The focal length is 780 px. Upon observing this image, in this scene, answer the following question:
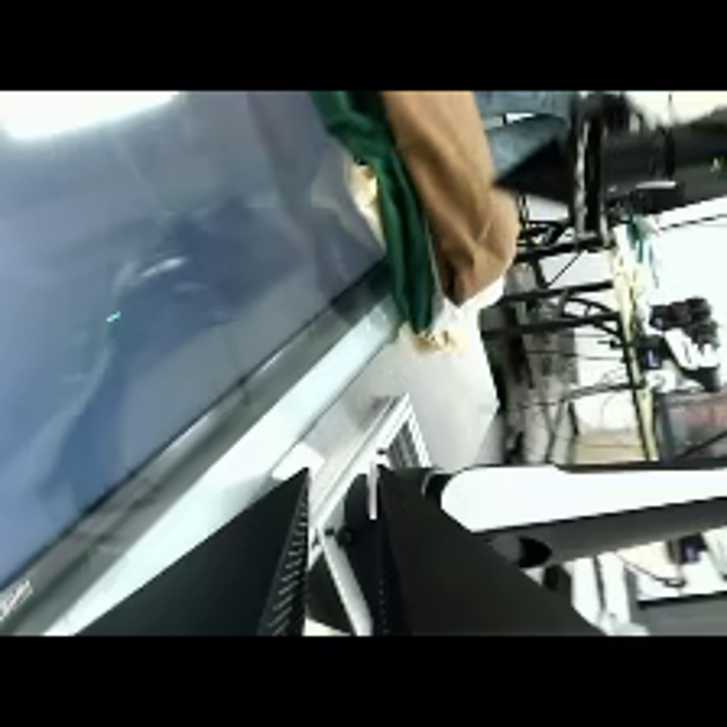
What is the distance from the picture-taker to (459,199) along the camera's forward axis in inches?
32.06

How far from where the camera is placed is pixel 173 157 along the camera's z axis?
56.8 cm

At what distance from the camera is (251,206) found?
2.144 feet

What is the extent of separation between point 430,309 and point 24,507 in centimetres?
55.8

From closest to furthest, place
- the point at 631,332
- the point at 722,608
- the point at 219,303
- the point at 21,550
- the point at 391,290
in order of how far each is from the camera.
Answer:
1. the point at 21,550
2. the point at 219,303
3. the point at 391,290
4. the point at 722,608
5. the point at 631,332

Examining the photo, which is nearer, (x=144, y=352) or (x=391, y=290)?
(x=144, y=352)

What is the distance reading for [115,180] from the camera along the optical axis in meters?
0.510

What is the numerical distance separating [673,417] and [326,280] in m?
2.611

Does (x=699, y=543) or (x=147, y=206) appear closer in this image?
(x=147, y=206)

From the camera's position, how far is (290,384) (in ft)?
2.158

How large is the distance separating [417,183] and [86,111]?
39.5cm

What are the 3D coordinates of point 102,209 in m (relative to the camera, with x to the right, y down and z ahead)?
(-0.151, -0.107, 0.498)

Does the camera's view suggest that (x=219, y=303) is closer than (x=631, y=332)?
Yes

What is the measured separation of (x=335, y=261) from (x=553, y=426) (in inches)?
153.36

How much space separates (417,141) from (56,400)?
0.481 metres

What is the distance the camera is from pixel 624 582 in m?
1.801

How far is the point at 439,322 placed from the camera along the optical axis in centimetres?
93.3

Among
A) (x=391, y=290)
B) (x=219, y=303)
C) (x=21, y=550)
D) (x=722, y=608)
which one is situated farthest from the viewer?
(x=722, y=608)

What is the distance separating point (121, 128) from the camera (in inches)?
20.51

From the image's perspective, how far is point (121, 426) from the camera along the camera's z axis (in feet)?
1.620

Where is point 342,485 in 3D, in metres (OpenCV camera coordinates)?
(0.003, 0.094, 0.670)

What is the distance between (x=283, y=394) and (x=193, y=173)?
7.42 inches

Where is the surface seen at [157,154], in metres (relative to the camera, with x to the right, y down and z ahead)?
(-0.128, -0.157, 0.552)
